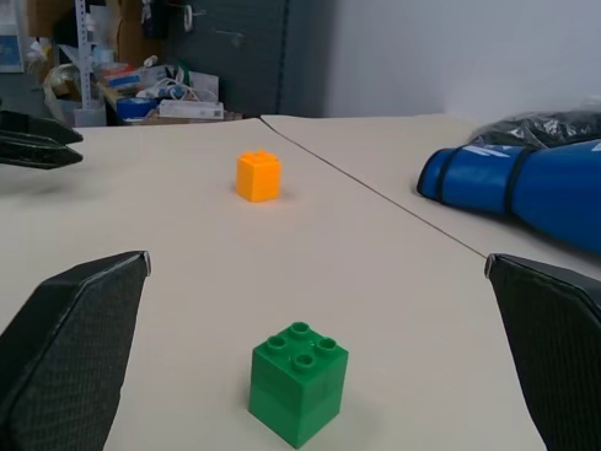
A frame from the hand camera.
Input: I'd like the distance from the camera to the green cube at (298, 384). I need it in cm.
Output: 20.0
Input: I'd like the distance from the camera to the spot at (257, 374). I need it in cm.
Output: 21.7
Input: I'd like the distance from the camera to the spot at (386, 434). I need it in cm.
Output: 22.7
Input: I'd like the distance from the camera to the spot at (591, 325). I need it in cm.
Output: 7.0
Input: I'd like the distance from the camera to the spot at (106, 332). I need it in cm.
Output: 7.9
